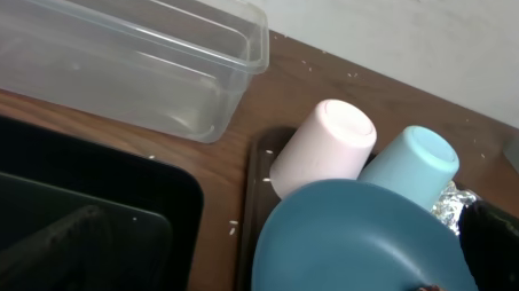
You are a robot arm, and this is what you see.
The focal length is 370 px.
<question>What is the direct line distance between the brown serving tray at (261, 198) and the blue cup at (414, 168) in cm?</question>
<answer>approx. 13.1 centimeters</answer>
<question>8 centimeters: is the blue cup wider than that?</question>
<answer>no</answer>
<question>Please report the distance between the lens and the blue cup. (Unit: cm)</question>
<answer>approx. 31.5 centimeters</answer>
